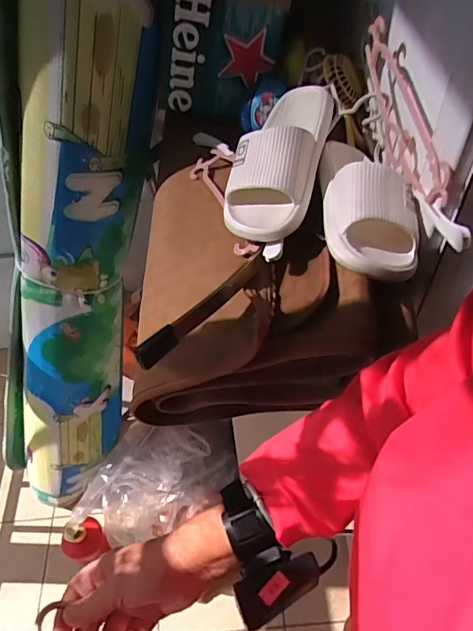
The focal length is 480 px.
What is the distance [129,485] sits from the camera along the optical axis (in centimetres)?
118.4

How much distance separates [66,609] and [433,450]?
1.084 ft

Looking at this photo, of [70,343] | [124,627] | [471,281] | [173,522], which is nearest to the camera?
[124,627]

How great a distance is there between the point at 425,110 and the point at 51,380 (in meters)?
0.82

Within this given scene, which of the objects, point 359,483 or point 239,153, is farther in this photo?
point 239,153

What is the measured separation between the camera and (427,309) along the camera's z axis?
23.49 inches

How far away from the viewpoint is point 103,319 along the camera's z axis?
0.95 meters

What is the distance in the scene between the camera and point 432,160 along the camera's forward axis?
19.85 inches

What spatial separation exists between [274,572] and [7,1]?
2.555ft

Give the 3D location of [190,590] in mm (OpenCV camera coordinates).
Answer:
(-38, 226, 396)

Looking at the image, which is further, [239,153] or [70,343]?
[70,343]

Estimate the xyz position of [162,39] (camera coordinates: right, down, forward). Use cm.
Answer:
(-10.7, -40.1, 70.0)

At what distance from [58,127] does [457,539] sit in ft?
2.29

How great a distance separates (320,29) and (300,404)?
51.3 cm

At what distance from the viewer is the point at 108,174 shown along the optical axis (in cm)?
76.1

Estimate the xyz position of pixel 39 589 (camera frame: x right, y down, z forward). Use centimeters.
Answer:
(-48.8, 67.8, 119.3)

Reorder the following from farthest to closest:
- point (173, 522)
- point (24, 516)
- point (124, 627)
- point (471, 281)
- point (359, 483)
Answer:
point (24, 516) → point (173, 522) → point (471, 281) → point (124, 627) → point (359, 483)

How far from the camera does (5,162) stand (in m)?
0.75

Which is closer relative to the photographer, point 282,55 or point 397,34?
point 397,34

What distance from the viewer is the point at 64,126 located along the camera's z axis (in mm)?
695

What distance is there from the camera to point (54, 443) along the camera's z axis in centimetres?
109.9

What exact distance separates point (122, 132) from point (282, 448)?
22.21 inches

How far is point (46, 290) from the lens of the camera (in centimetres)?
87.0
